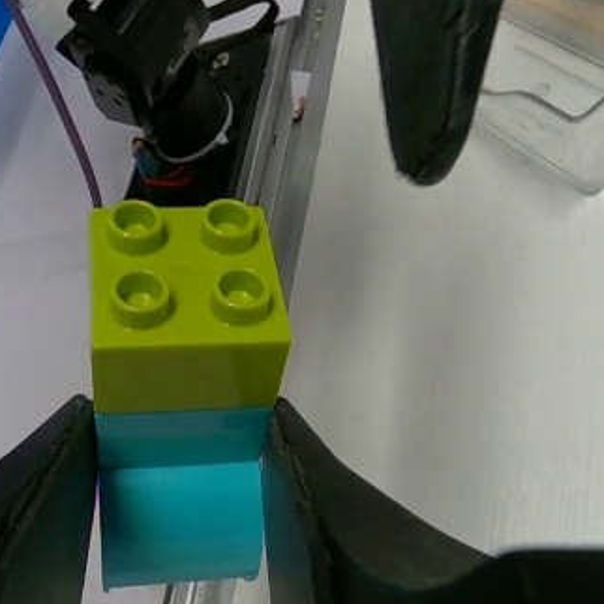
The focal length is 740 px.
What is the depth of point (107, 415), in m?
0.127
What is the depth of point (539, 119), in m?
0.364
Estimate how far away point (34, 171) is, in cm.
66.2
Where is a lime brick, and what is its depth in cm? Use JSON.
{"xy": [186, 302], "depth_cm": 11.8}
